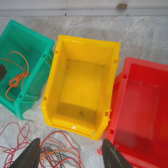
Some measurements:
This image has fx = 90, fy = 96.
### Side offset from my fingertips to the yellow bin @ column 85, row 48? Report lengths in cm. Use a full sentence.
In the left-right direction, the yellow bin @ column 85, row 48 is displaced from the claw by 3.0 cm to the right.

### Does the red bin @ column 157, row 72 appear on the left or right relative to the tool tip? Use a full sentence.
To reach the red bin @ column 157, row 72, the hand has to go right.

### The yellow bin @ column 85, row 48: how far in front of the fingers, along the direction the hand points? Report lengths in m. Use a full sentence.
In the gripper's forward direction, the gap from the tips to the yellow bin @ column 85, row 48 measures 0.151 m.

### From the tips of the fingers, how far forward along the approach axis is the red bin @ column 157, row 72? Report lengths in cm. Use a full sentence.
For the fingertips to be even with the red bin @ column 157, row 72, the arm must advance 10.2 cm.

